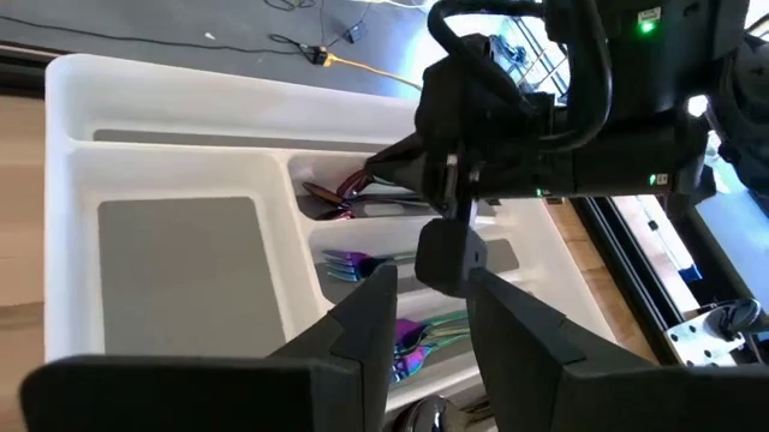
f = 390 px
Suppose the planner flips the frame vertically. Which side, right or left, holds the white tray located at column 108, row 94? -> left
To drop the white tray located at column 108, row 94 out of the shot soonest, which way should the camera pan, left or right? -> right
